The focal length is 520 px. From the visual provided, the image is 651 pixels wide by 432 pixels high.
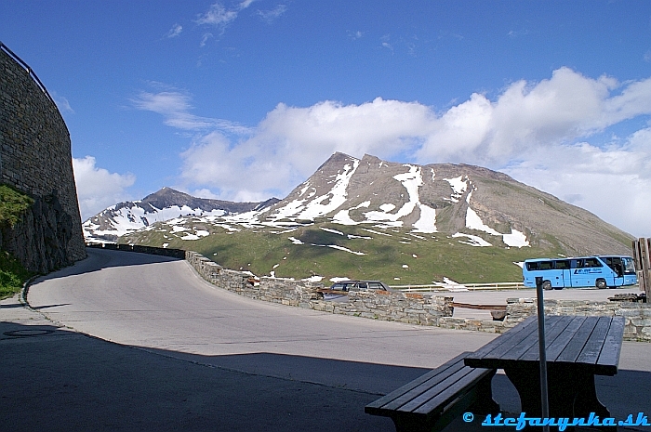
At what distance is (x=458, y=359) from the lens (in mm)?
5770

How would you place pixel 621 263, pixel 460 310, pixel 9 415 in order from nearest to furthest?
1. pixel 9 415
2. pixel 460 310
3. pixel 621 263

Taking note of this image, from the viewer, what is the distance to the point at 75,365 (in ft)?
25.1

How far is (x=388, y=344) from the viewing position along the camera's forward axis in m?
11.2

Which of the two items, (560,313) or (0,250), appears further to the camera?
(0,250)

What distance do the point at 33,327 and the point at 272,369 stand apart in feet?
22.4

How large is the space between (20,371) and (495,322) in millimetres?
11335

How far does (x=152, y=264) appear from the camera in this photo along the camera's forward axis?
34938 millimetres

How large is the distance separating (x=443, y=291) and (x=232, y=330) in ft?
107

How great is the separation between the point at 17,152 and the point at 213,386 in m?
26.7

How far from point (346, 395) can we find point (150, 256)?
1569 inches

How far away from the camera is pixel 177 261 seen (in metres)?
38.0

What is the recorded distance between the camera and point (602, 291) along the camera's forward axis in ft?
114

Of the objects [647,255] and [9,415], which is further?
[647,255]

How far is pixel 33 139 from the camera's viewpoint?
1181 inches

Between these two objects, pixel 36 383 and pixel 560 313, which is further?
pixel 560 313

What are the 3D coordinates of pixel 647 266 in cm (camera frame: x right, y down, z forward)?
(867, 135, 1388)

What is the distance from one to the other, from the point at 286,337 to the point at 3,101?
77.6ft

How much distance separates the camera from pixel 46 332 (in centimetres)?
1098

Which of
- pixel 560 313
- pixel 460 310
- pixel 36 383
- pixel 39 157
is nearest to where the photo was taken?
pixel 36 383

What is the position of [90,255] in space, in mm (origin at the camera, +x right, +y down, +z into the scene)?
(-18907, 3220, 41500)

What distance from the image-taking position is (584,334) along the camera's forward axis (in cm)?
541

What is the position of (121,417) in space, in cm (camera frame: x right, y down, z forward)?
(-206, 204, 521)
